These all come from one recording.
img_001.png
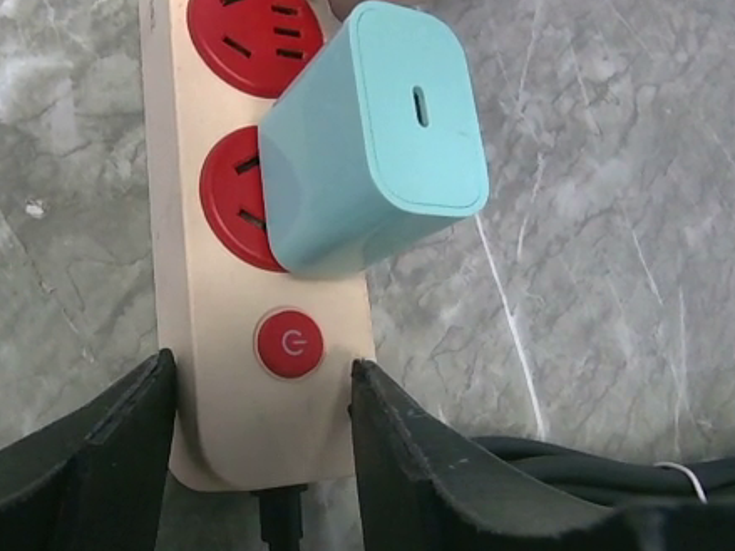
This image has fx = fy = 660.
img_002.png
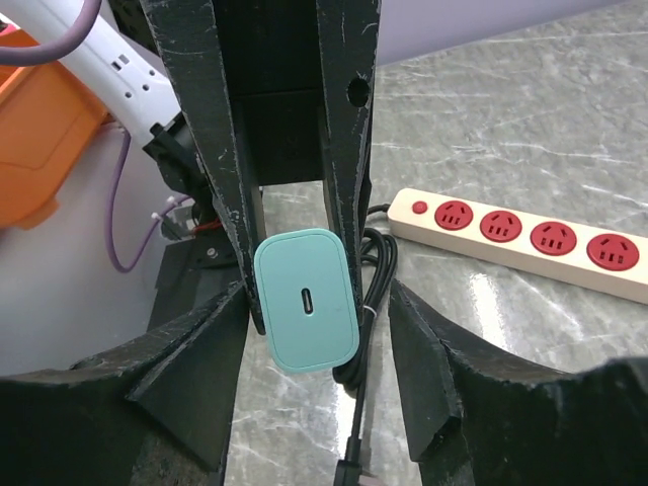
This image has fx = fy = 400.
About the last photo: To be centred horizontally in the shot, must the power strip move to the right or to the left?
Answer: left
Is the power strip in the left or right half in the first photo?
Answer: left
